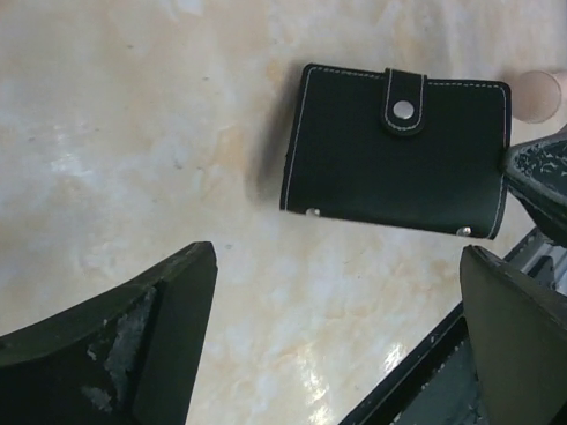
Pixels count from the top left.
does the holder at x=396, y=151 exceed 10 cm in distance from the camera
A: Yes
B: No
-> A: Yes
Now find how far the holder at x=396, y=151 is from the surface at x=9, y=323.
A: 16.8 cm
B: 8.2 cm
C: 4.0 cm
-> A: 16.8 cm
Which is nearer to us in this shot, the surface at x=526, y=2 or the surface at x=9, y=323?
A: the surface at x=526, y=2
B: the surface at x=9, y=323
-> B: the surface at x=9, y=323
